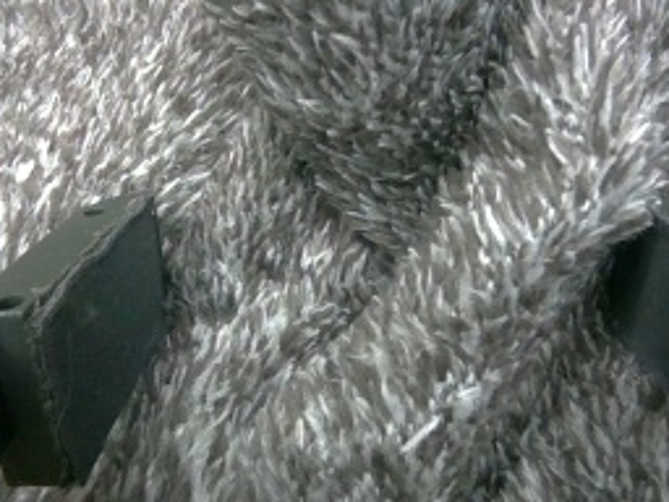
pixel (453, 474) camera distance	8.4 centimeters
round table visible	False
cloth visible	True
